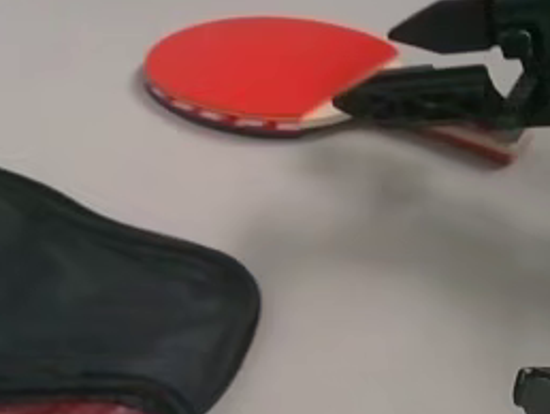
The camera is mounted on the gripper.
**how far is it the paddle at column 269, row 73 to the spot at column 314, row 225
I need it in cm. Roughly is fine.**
18 cm

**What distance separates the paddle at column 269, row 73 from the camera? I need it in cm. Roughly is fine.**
57 cm

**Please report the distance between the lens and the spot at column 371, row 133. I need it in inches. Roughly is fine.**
20 in

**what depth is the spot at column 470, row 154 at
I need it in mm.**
477 mm

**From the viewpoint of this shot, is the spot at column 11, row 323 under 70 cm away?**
yes

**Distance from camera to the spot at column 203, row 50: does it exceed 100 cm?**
no

